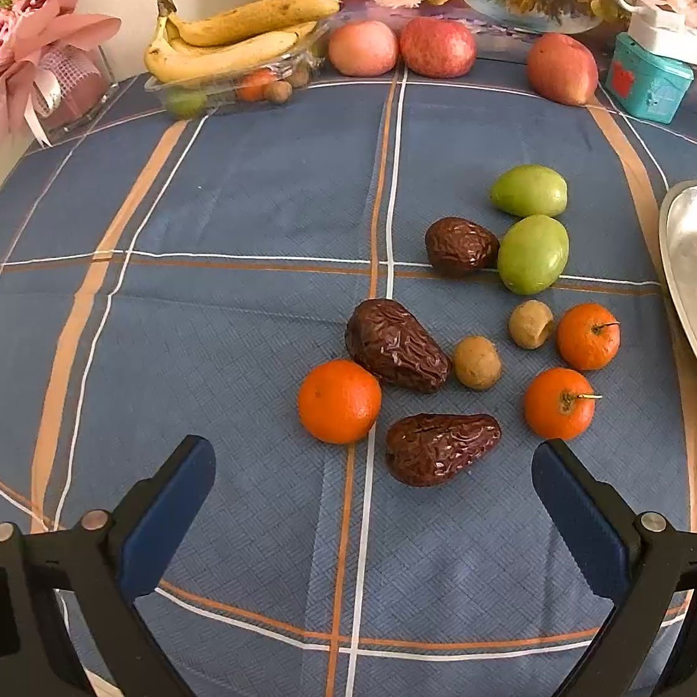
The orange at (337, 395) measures 4cm across.
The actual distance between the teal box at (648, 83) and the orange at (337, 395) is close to 42cm.
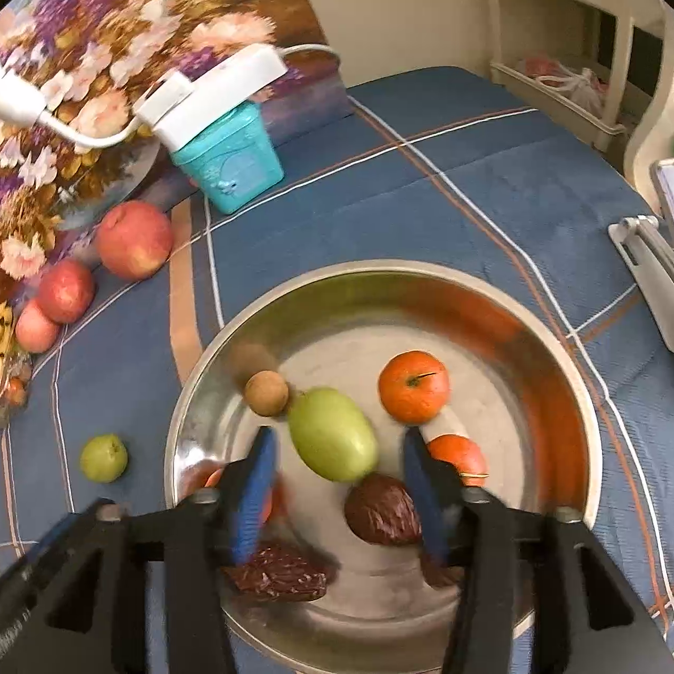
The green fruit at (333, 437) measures 4cm across.
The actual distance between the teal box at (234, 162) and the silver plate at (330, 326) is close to 17cm.
